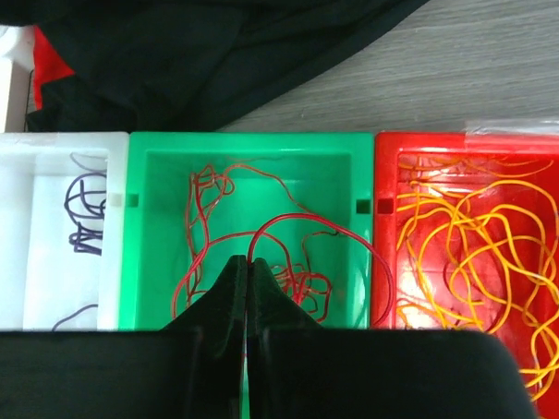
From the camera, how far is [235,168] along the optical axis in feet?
0.750

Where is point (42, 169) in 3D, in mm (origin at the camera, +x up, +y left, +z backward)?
(27, 156, -252)

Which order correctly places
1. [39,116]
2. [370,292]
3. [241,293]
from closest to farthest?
1. [241,293]
2. [370,292]
3. [39,116]

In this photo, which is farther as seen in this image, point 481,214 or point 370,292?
point 481,214

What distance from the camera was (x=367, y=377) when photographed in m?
0.032

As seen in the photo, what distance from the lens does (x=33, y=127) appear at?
0.868 feet

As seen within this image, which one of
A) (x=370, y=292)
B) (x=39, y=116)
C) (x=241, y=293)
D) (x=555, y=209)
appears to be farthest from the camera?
(x=39, y=116)

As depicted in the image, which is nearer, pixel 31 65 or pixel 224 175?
pixel 224 175

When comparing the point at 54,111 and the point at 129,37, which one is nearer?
the point at 129,37

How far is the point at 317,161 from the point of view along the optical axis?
20.7cm

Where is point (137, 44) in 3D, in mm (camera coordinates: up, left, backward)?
(103, 89, -245)

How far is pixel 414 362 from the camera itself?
3.3 centimetres

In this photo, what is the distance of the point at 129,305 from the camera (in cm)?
19.1

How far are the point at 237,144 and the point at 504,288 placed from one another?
182 millimetres

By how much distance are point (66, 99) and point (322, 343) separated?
289mm

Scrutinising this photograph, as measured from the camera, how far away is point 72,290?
0.883 feet

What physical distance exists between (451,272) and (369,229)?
9.4 cm

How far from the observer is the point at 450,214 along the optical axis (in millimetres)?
248

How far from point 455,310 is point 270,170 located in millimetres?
141

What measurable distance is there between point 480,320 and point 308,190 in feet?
0.429

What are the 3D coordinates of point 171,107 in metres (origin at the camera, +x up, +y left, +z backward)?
(0.063, 0.067, -0.244)

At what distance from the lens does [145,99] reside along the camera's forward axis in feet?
0.776

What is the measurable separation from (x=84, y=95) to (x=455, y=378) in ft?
0.944
